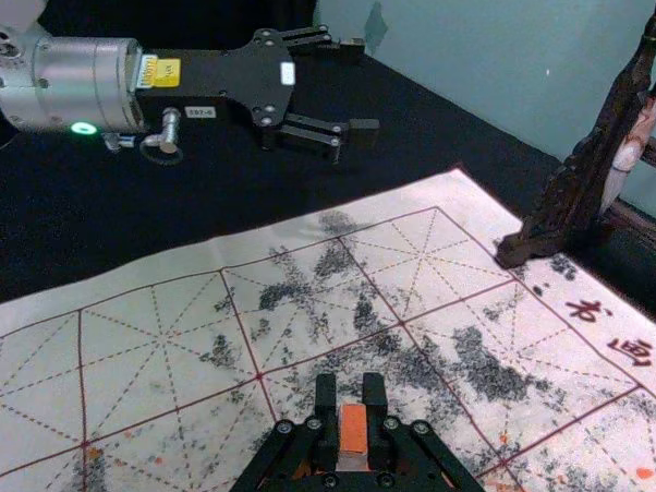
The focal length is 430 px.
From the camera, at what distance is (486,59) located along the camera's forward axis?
0.485 m

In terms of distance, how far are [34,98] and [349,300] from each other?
0.749ft

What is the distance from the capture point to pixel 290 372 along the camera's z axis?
25.9cm

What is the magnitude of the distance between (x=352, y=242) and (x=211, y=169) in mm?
178

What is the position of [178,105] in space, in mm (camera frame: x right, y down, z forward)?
(-91, -86, 261)

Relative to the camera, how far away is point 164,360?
26.6 centimetres

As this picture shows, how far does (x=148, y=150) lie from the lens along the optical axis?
27.2 cm

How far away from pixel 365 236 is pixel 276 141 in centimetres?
12.6

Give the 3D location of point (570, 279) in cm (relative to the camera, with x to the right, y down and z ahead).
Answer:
(17.6, 2.5, 31.0)

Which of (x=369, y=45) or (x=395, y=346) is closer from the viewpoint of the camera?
(x=395, y=346)

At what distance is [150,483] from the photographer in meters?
0.212

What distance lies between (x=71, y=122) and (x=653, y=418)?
373 mm

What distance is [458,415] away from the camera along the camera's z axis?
0.235m

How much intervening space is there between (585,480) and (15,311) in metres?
0.363

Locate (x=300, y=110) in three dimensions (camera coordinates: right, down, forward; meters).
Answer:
(-0.035, -0.171, 0.542)

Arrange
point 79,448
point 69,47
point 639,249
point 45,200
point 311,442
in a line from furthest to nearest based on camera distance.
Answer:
point 45,200 → point 639,249 → point 69,47 → point 79,448 → point 311,442

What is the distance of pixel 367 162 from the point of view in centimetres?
44.3

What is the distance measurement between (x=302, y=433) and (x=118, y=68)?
229 millimetres

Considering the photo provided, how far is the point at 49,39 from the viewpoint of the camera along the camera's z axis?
25.1 cm

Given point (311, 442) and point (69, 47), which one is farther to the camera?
point (69, 47)

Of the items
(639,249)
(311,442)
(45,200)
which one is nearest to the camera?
(311,442)

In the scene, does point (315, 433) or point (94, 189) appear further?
point (94, 189)

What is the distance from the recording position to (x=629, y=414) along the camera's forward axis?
23.1cm
